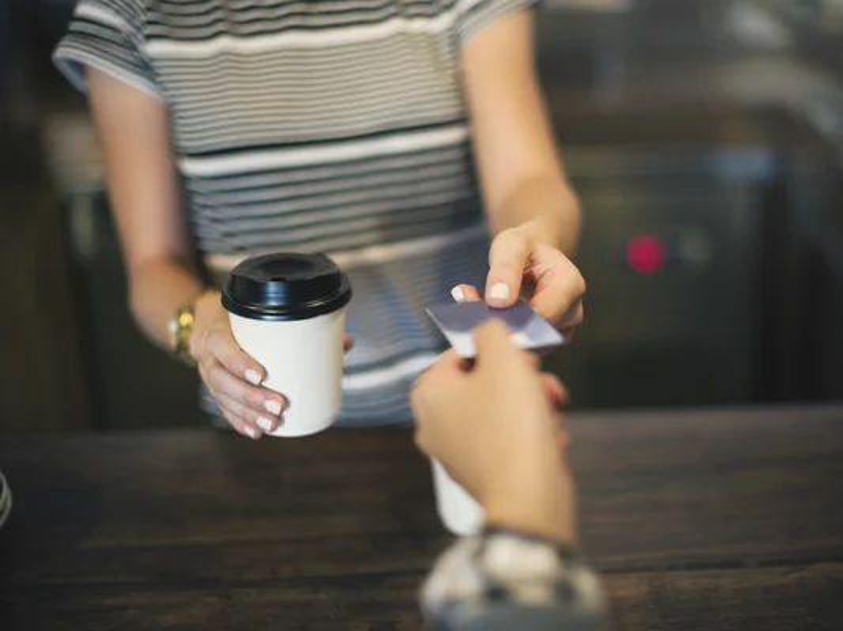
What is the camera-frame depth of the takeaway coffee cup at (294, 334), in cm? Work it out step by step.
Edge pixels: (286, 252), (286, 437)
Real size parallel to the image plane ~ 12.9 cm
Size in pixels = 437 - 252 = 185 px
Focal length ~ 1200 px
Depth = focal length * real size / size in pixels = 1200 * 12.9 / 185 = 83.7 cm
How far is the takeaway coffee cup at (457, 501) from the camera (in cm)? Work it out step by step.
Edge pixels: (430, 463), (483, 518)
Real size parallel to the image plane ~ 6.1 cm
Size in pixels = sqrt((483 - 430)**2 + (518 - 463)**2) = 76 px
Depth = focal length * real size / size in pixels = 1200 * 6.1 / 76 = 96.3 cm
